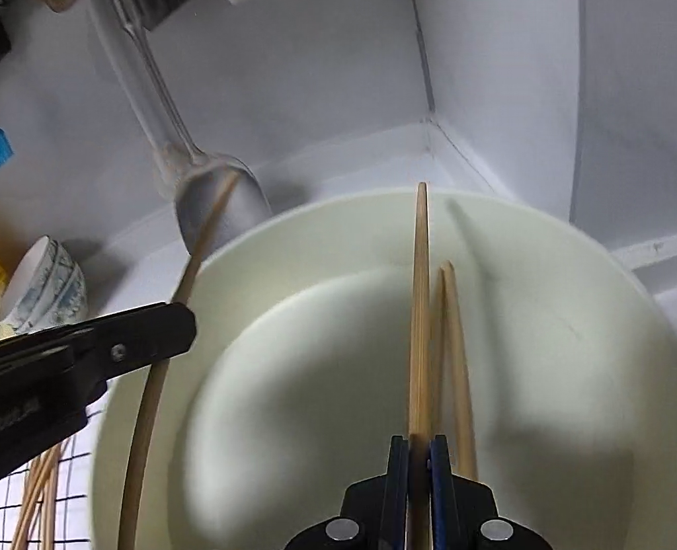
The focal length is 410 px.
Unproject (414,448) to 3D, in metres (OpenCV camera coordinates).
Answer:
(0.022, 0.053, 0.114)

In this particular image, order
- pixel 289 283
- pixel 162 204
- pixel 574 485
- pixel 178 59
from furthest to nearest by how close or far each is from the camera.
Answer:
pixel 162 204 > pixel 178 59 > pixel 289 283 > pixel 574 485

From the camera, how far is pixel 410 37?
363 millimetres

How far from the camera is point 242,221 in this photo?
0.371m

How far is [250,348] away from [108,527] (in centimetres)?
14.9

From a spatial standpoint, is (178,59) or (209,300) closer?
(209,300)

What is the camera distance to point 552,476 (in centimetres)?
15.2

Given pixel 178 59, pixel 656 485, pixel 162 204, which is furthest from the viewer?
pixel 162 204

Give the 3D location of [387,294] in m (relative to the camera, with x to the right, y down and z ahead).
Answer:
(0.031, 0.013, 0.263)

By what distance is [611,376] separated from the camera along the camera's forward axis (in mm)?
170

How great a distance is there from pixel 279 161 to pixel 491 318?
30.2cm

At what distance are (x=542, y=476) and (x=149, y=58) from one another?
408 mm

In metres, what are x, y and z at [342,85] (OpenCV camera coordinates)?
(-0.003, -0.198, 0.393)

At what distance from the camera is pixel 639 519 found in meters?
0.113

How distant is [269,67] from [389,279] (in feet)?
0.853

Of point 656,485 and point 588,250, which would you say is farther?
point 588,250

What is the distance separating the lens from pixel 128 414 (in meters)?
0.209

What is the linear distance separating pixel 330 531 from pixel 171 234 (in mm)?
454

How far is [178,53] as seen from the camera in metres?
0.340

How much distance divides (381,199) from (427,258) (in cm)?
8.9

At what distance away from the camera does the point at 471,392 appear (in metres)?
0.196

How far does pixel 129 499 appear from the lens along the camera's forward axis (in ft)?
0.386

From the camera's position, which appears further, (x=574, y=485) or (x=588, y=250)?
(x=588, y=250)
